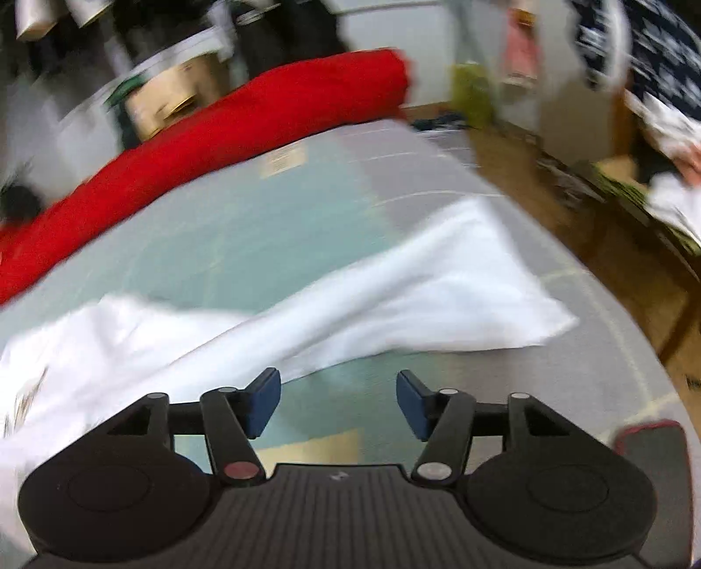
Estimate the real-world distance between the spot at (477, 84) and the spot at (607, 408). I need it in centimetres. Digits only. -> 198.8
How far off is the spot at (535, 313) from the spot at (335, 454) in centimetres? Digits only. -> 15.0
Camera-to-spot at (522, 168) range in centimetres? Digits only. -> 126.8
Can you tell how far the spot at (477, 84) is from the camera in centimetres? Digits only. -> 147.2
